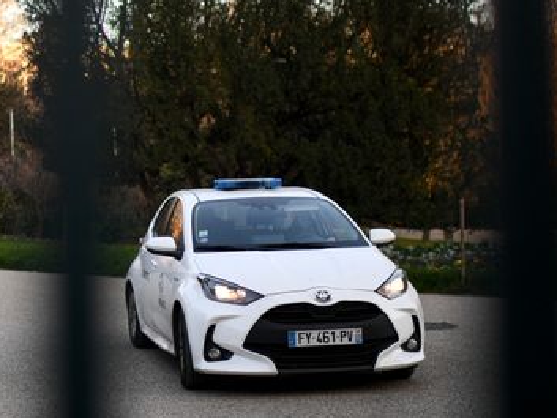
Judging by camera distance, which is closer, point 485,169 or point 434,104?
point 485,169

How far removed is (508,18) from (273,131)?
2417cm

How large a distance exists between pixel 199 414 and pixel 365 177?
56.2 feet

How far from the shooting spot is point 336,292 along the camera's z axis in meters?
8.54

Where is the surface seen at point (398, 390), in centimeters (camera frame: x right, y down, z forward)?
(82, 125, 858)

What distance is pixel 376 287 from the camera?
8.71 metres

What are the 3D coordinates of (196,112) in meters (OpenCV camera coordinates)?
(-1.67, -1.95, 25.31)

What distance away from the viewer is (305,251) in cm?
910

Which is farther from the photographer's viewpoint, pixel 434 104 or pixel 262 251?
pixel 434 104

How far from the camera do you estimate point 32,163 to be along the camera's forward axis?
143 cm

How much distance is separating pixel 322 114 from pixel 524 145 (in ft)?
81.0

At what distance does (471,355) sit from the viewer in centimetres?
1029

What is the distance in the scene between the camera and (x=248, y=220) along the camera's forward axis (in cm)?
962

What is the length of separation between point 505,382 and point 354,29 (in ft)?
81.3

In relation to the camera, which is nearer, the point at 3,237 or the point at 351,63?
the point at 3,237

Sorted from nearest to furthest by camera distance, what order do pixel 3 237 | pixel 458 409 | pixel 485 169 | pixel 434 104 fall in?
pixel 485 169
pixel 3 237
pixel 458 409
pixel 434 104

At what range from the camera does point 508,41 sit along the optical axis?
3.65 feet

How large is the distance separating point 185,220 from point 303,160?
14990 mm

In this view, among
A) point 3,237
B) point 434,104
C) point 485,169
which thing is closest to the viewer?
point 485,169

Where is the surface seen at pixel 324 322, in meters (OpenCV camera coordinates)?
(0.31, 0.77, 8.51)

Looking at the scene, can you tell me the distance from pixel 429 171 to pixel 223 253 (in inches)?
607

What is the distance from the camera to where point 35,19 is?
129 centimetres

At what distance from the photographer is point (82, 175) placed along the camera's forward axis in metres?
1.26
